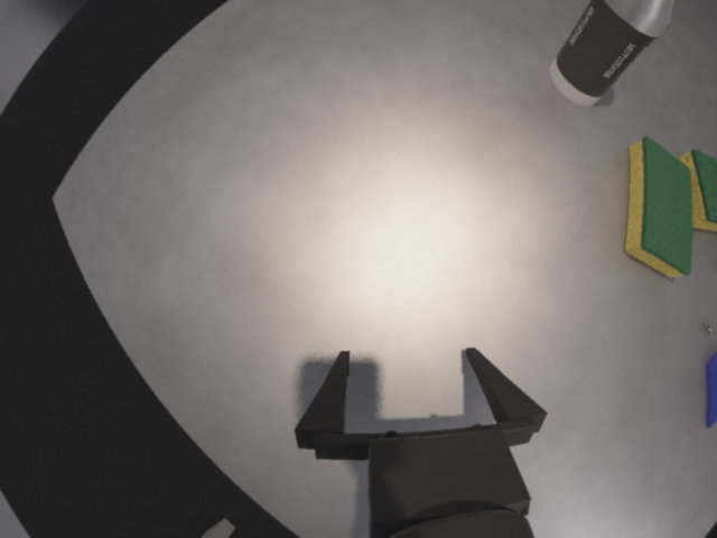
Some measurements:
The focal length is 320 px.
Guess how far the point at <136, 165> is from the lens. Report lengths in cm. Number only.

22.6

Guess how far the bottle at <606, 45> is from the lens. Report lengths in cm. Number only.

13.0

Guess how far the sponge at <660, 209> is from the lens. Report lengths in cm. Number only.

15.9

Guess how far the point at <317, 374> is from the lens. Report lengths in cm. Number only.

19.3

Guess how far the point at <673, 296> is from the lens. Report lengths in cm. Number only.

17.4

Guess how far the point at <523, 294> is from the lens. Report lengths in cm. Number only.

18.8

